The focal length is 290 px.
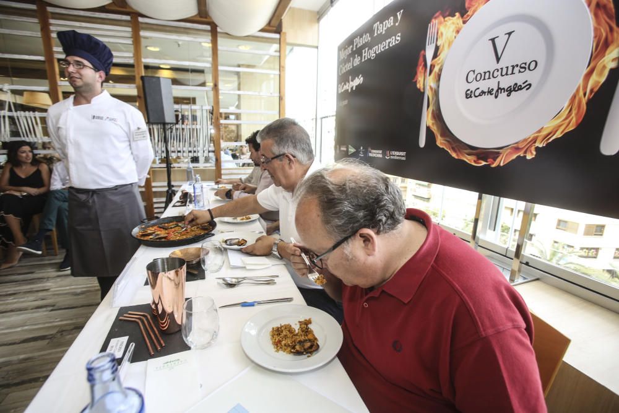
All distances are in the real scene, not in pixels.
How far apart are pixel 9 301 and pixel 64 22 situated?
351cm

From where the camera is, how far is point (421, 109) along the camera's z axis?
180 centimetres

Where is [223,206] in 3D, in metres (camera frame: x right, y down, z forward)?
(-0.60, 0.00, 2.01)

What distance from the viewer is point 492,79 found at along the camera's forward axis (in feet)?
4.32

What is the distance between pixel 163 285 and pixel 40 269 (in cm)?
364

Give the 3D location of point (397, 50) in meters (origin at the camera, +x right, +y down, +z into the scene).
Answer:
(0.62, -1.10, 2.05)

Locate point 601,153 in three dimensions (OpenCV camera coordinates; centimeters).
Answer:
(97, -18, 96)

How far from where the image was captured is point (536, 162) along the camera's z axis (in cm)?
116

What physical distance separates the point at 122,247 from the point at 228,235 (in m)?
1.15

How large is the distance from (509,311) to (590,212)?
666 millimetres

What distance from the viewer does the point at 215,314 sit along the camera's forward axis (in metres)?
0.85

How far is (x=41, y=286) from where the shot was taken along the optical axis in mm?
2910

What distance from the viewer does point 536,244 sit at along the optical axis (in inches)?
63.7

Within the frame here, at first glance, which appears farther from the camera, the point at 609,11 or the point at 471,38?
the point at 471,38

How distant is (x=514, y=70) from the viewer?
4.02 feet

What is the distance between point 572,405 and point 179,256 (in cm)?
168

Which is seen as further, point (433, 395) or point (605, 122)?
point (605, 122)

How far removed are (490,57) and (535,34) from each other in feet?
0.68

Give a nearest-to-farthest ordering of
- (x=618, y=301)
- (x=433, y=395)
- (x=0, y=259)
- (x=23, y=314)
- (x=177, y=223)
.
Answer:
(x=433, y=395)
(x=618, y=301)
(x=177, y=223)
(x=23, y=314)
(x=0, y=259)

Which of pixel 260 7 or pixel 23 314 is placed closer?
pixel 23 314

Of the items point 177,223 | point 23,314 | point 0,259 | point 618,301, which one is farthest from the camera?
point 0,259

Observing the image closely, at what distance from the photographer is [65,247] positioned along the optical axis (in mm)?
3732

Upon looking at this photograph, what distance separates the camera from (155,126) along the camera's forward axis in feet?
14.4
